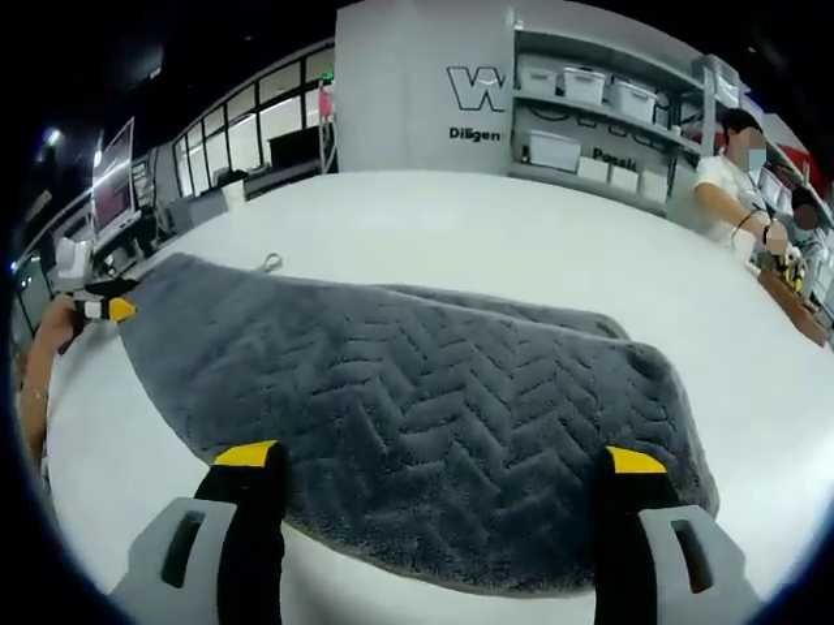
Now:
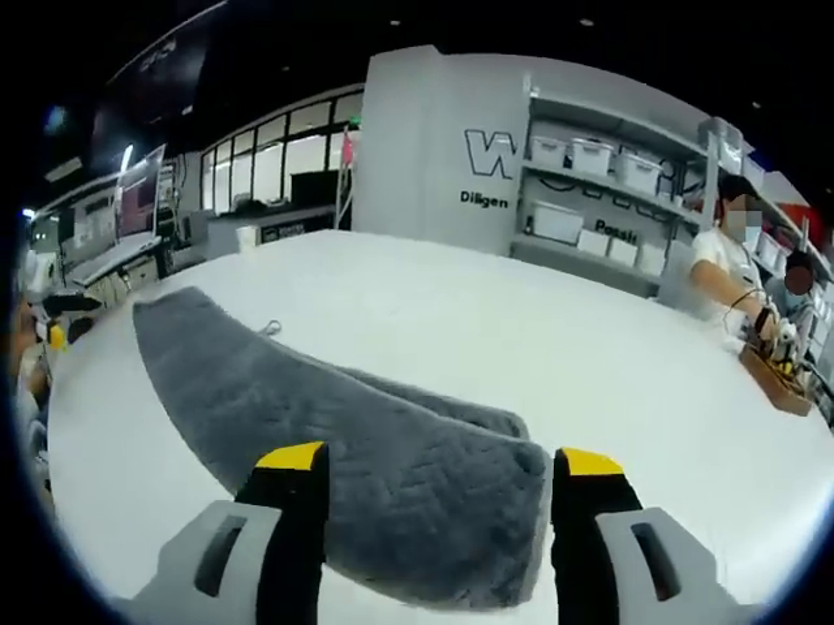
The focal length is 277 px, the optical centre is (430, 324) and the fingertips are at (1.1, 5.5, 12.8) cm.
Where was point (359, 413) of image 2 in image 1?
[415, 333]
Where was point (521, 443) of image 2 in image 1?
[629, 345]
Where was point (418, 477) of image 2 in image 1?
[531, 407]
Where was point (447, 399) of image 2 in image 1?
[516, 303]
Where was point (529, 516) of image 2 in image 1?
[677, 429]
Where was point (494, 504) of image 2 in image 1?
[634, 427]
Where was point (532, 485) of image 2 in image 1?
[663, 392]
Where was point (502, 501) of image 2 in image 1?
[641, 421]
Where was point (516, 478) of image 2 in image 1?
[644, 388]
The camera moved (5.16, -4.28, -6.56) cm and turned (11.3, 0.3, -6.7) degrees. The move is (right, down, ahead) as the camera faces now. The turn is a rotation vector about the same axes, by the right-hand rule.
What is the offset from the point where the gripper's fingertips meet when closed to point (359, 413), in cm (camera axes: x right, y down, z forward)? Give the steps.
Match in image 1: (415, 333)
Lens distortion: too large to triangulate
Depth: about 23.6 cm
Right of the camera: about -6.5 cm
Down from the camera: about 8.1 cm
Offset = (right, down, depth) - fingertips = (-6.5, 8.1, 23.6) - (1.1, 5.5, 12.8) = (-7.6, 2.6, 10.8) cm
Is that point where the fingertips would close? no
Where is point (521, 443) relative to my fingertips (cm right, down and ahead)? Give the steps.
Match in image 1: (629, 345)
Lens distortion: too large to triangulate
Depth: about 21.2 cm
Right of the camera: about 7.8 cm
Down from the camera: about 10.2 cm
Offset = (right, down, depth) - fingertips = (7.8, 10.2, 21.2) - (1.1, 5.5, 12.8) = (6.7, 4.7, 8.4) cm
Is that point where the fingertips would close? no
